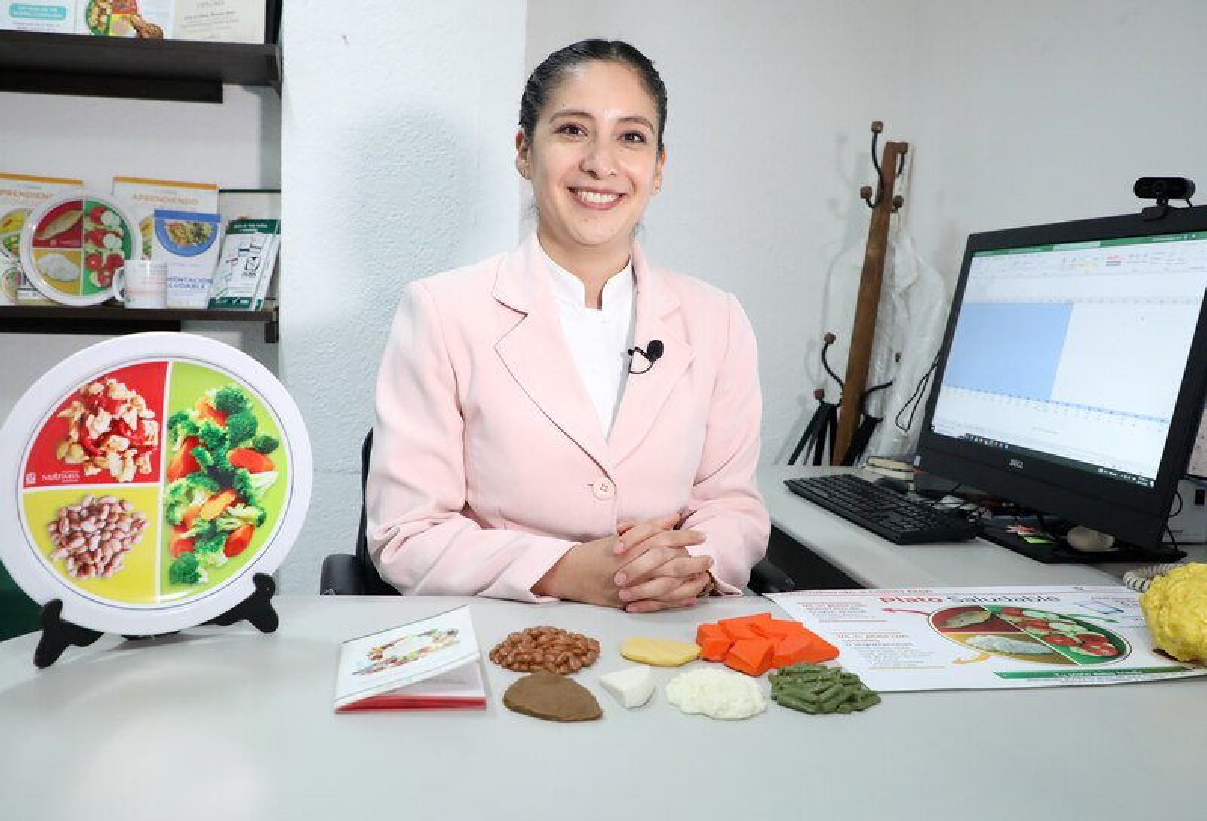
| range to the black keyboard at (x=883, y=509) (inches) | 62.0 |
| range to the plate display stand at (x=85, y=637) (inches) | 40.9 |
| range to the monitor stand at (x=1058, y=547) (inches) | 56.7 |
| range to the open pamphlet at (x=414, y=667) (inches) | 38.7 |
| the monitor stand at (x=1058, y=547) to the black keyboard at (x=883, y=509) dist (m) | 0.211 |
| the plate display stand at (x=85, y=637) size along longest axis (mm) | 182 |
